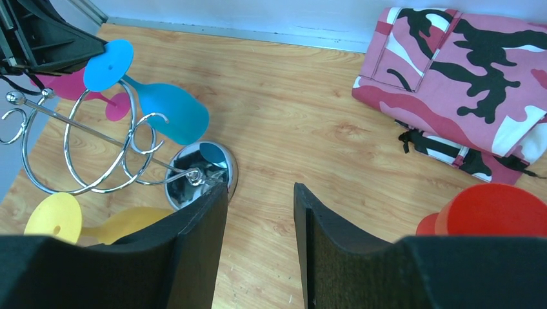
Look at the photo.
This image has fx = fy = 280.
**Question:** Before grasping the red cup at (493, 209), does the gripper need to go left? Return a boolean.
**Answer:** false

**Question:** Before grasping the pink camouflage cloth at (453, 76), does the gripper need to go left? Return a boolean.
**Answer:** false

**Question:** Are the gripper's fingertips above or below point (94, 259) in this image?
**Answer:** above

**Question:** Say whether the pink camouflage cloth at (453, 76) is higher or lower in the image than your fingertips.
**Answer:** higher

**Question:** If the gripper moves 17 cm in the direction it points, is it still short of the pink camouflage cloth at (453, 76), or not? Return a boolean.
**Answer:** true

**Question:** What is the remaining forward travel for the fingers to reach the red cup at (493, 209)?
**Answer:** 3.6 cm

